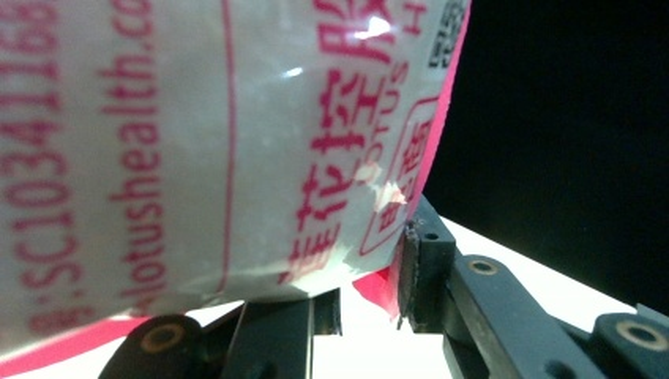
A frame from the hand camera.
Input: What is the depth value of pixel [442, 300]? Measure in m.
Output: 0.08 m
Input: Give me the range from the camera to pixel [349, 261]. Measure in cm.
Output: 7 cm
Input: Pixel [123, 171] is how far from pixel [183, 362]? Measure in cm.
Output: 3 cm
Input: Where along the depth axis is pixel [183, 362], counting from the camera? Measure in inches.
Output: 2 in
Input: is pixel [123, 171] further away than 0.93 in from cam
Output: yes
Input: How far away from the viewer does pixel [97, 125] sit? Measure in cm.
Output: 4 cm
